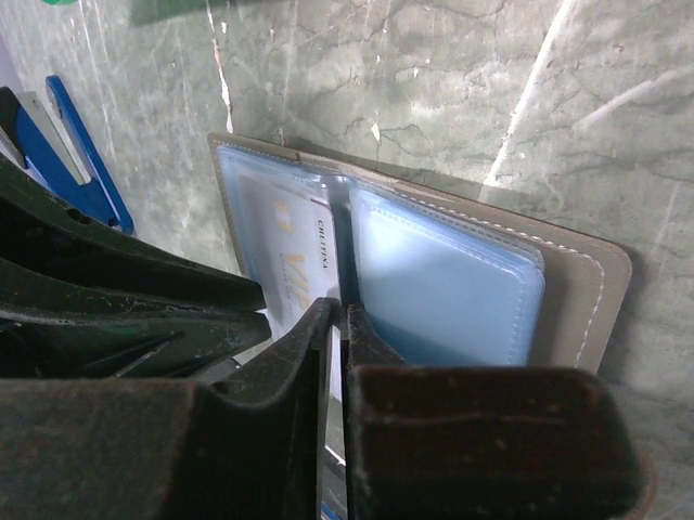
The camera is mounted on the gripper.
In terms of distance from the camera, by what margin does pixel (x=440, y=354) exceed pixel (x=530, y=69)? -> 3.2 centimeters
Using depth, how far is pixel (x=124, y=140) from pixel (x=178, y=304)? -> 18.9 centimeters
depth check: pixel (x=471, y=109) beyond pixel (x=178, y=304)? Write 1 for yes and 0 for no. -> 0
